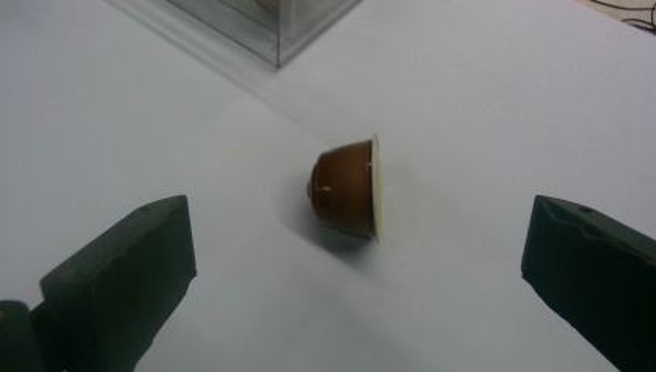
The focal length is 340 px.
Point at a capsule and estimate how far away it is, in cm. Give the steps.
Pixel: (348, 188)
Opposite edges: (344, 146), (344, 233)
Size in pixels = 233 − 146 = 87 px
Real size ≈ 4.1 cm
Depth = focal length × real size ÷ size in pixels = 340 × 4.1 ÷ 87 = 16.0 cm
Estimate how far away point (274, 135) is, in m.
0.205
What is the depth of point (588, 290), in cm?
7.1
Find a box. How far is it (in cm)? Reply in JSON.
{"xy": [279, 27], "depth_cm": 21.0}
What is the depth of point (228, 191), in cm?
18.3
